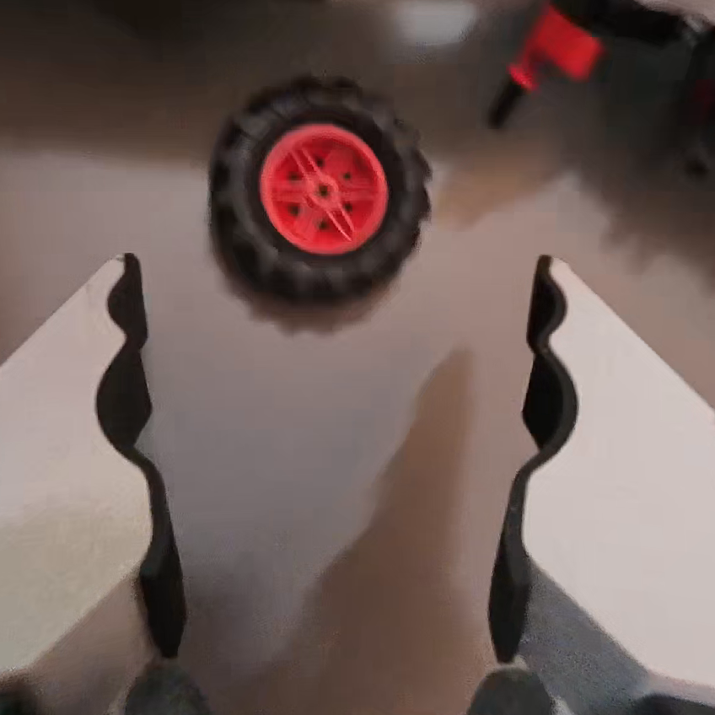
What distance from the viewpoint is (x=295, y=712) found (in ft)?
0.638

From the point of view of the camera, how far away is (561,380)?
0.098 meters

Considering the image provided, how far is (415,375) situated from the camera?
19.5 centimetres

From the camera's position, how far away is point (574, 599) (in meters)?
0.069

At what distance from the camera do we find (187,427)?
0.184 m

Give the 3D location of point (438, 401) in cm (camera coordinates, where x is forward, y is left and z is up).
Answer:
(19.7, -2.3, -1.2)

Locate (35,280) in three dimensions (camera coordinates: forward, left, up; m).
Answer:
(0.174, 0.085, 0.021)

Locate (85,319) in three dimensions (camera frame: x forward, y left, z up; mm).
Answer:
(106, 43, 6)

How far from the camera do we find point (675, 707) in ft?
0.203

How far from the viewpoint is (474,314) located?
0.197m

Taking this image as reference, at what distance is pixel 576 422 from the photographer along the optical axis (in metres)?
0.090

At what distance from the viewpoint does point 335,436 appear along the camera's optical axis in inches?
7.56
